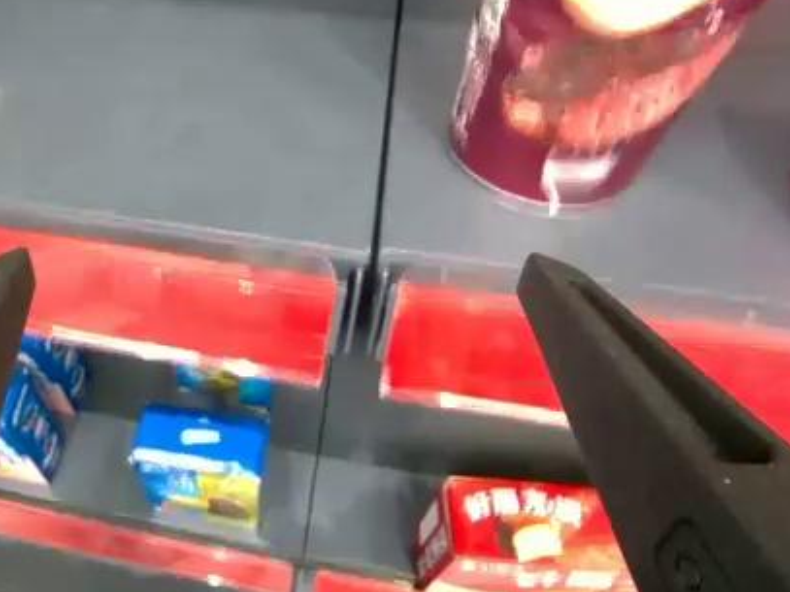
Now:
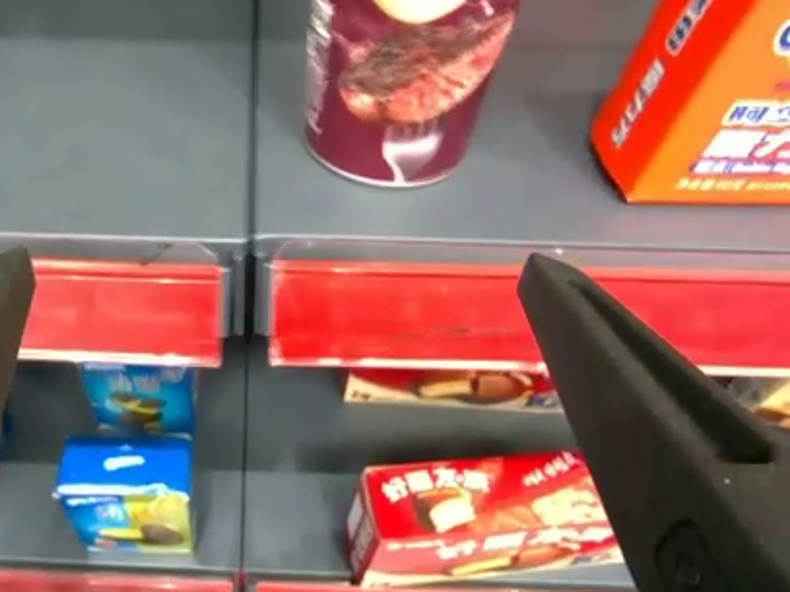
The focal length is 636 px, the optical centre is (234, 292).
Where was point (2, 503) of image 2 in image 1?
[78, 451]
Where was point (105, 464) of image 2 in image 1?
[182, 436]
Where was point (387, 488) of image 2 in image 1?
[469, 502]
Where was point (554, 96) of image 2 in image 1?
[756, 112]
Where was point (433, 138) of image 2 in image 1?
[607, 161]
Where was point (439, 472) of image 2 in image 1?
[528, 494]
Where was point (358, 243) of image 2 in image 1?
[497, 273]
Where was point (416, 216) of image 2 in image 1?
[570, 246]
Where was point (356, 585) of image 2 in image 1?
[419, 590]
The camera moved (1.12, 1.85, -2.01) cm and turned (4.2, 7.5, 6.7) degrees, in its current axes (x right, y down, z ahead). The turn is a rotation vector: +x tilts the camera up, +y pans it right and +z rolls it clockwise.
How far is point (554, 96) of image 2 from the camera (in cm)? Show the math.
In image 1: (756, 112)
Lens distortion: too large to triangulate
Depth by eye ≈ 28.2 cm
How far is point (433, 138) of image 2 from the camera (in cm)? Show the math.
In image 1: (607, 161)
Lens distortion: small
Corrected for the turn = (607, 161) rotated by (-4.2, -7.5, -6.7) degrees = (485, 181)
Shift in x = 485 - 433 = 52 px
Pixels from centre = 485 - 234 = 251 px
Depth = (focal length * move right - pixels from centre * move ahead) / shift = (636 * 1.12 - 251 * (-2.01)) / 52 = (712.32 - (-504.51)) / 52 = 1216.83 / 52 = 23.4 cm
